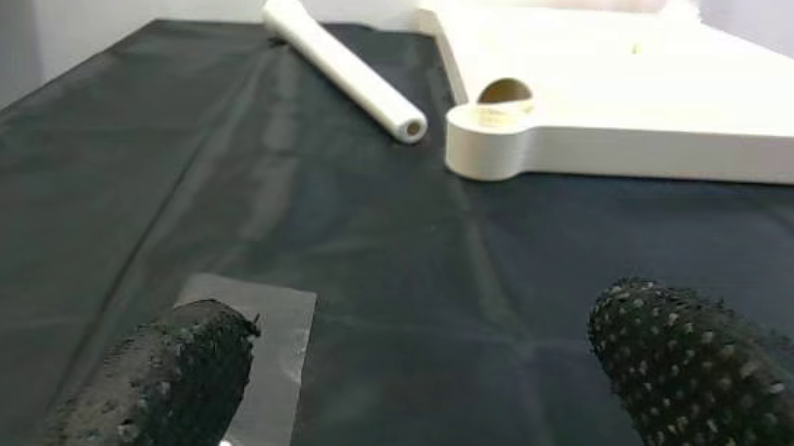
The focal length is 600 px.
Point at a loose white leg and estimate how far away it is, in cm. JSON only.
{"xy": [344, 65], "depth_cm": 50.4}
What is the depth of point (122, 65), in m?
0.58
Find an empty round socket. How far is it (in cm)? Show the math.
Position in the image: (503, 92)
Edges: (477, 101), (532, 101)
Span in pixels = 532 - 477 = 55 px
True span ~ 3.9 cm
Distance = focal length * true span / span in pixels = 600 * 3.9 / 55 = 42.5 cm
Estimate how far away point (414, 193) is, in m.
0.36
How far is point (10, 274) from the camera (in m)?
0.27
